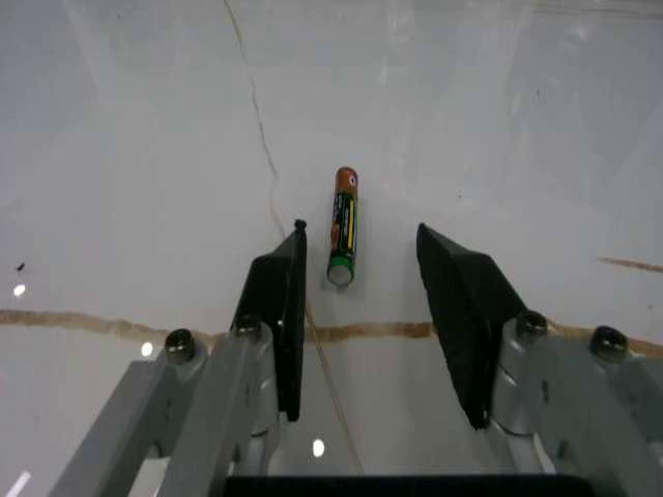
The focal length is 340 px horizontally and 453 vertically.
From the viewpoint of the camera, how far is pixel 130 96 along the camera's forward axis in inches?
7.01

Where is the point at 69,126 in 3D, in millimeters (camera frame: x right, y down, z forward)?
(-131, -47, 167)

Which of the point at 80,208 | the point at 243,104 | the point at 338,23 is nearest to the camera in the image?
the point at 80,208

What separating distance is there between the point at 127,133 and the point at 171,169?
0.108 feet

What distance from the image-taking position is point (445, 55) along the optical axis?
0.669 ft

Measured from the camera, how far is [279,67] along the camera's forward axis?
189mm

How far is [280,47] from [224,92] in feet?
0.148

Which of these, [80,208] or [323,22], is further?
[323,22]

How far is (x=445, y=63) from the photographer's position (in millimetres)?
202

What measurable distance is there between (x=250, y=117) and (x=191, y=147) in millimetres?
31

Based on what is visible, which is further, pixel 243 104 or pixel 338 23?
pixel 338 23

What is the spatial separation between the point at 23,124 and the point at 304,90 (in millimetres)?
145

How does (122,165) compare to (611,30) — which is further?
(611,30)

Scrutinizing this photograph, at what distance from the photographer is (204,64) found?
0.630 ft

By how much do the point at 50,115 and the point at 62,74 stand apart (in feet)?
0.114

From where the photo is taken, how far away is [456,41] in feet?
0.688

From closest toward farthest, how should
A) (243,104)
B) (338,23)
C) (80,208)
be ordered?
(80,208), (243,104), (338,23)

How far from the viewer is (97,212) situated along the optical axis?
0.461ft

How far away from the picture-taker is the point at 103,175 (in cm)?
14.9

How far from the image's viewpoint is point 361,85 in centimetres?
18.7

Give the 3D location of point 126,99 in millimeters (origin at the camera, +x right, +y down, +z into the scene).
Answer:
(-109, -60, 177)

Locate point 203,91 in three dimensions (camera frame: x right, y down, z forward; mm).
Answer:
(-68, -64, 178)

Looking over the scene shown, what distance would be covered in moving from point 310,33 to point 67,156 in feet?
0.463
